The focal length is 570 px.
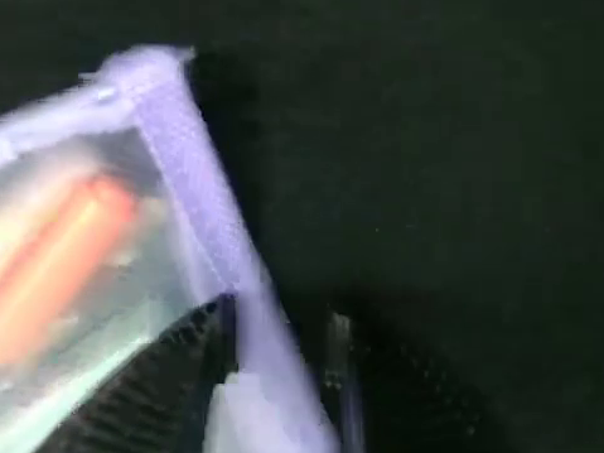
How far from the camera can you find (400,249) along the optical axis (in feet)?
0.402

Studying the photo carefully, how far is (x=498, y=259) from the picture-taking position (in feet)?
0.406

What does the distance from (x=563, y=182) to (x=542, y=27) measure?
0.031 m

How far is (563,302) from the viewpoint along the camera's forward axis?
129mm

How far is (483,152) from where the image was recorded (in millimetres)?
114

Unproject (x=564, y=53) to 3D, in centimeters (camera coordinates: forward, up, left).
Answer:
(10.7, 3.2, -4.8)

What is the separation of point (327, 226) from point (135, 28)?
0.176ft

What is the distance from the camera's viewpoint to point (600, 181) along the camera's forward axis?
0.116 meters

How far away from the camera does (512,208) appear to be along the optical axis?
119 millimetres

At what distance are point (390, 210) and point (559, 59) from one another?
0.041 m

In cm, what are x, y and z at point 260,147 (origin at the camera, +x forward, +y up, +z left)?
(11.5, 1.6, 0.8)

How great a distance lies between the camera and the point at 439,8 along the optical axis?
0.343ft

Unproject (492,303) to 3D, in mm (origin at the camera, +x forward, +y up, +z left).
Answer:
(129, -17, -43)

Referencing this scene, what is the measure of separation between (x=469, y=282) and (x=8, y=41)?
0.105 metres

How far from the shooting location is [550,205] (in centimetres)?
11.9

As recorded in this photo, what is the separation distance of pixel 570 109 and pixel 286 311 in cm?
7.2

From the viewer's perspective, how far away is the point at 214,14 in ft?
0.350

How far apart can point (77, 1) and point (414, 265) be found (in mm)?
85
